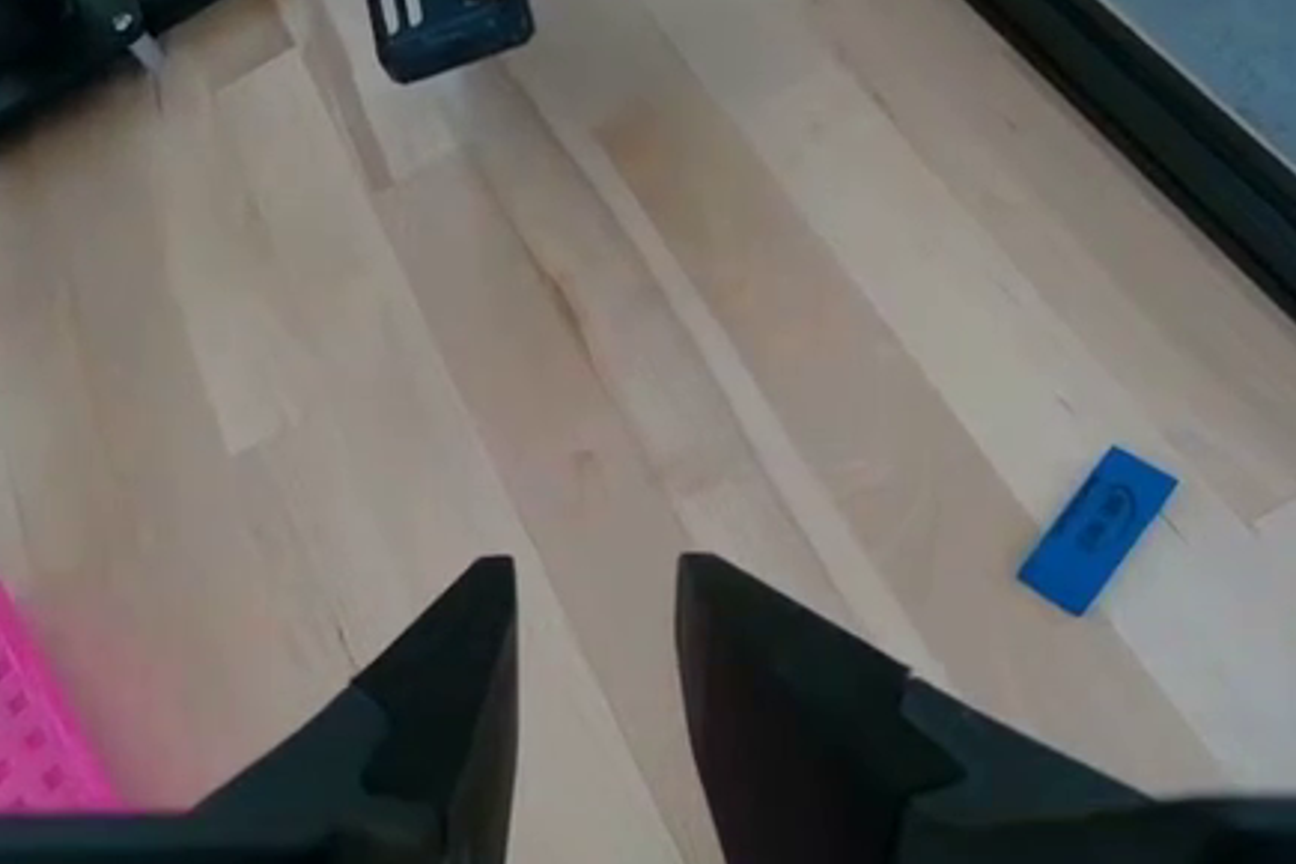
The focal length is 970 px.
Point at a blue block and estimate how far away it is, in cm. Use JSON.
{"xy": [1115, 507], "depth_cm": 28.1}
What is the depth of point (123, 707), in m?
0.35
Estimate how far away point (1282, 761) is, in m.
0.25
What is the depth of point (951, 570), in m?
0.29
